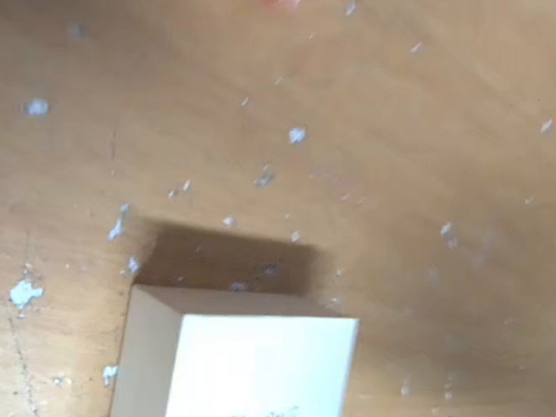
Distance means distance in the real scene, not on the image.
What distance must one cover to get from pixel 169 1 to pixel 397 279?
0.174 meters

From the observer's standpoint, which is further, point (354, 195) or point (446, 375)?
point (446, 375)

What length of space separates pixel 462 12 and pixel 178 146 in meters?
0.181

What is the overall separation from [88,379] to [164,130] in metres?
0.084

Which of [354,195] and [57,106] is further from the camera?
[354,195]

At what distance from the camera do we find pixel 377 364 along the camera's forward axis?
0.296 m

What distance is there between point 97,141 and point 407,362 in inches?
8.17

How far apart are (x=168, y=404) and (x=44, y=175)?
0.076 m

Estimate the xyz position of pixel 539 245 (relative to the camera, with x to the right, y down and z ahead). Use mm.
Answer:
(173, 23, 395)

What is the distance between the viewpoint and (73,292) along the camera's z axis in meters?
0.183

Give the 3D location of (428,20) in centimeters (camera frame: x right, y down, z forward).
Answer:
(7.3, -8.6, 28.5)

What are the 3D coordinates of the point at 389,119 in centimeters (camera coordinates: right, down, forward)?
(5.2, -4.0, 27.5)

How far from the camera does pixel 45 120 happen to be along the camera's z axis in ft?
0.556

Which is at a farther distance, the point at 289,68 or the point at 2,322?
the point at 289,68

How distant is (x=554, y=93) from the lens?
1.246 feet

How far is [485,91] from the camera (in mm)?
326

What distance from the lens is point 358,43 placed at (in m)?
0.254

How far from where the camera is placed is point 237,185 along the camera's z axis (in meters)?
0.222

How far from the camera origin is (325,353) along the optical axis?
0.217m

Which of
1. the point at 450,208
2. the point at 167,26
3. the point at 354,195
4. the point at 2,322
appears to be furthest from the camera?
the point at 450,208

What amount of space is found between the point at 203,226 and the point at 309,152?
0.059 metres

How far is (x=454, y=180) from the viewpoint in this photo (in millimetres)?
319

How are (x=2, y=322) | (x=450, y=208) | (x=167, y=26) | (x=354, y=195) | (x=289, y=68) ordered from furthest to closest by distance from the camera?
(x=450, y=208) > (x=354, y=195) > (x=289, y=68) > (x=167, y=26) > (x=2, y=322)
